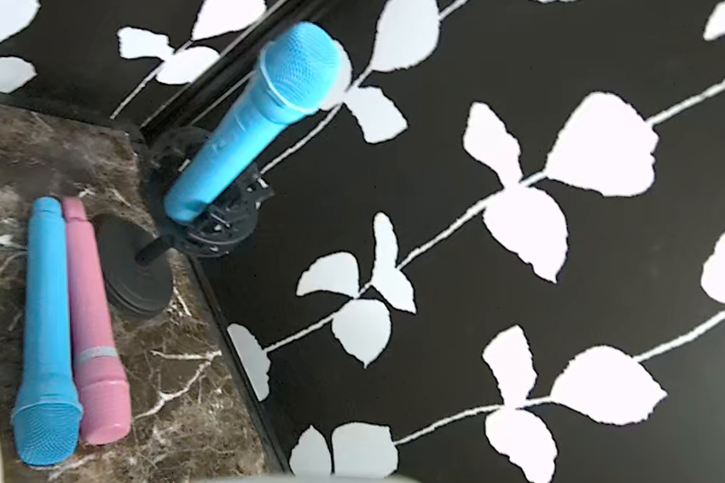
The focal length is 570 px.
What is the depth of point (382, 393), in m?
0.73
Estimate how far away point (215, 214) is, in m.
0.47
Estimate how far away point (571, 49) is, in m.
0.61
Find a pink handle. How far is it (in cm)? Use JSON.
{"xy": [96, 368], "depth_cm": 48.2}
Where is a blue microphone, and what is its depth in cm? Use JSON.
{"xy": [301, 61], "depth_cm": 35.7}
